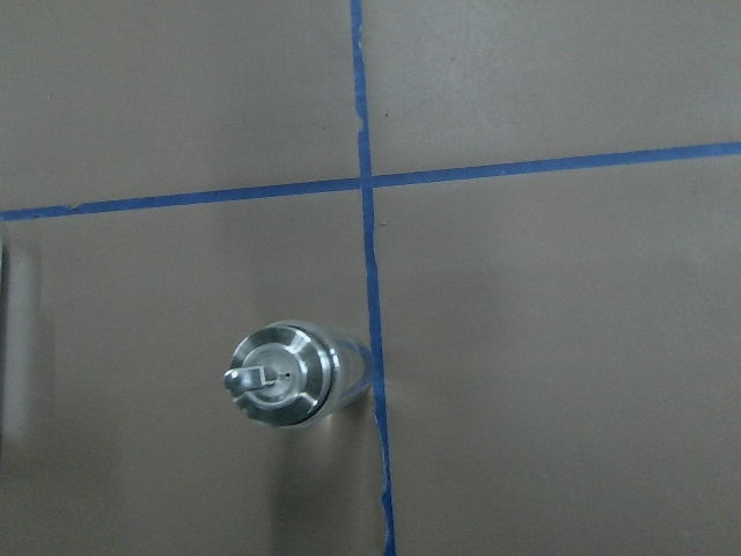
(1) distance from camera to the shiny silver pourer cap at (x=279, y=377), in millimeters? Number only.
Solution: 267
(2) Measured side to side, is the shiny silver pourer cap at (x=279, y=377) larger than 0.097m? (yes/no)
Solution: no
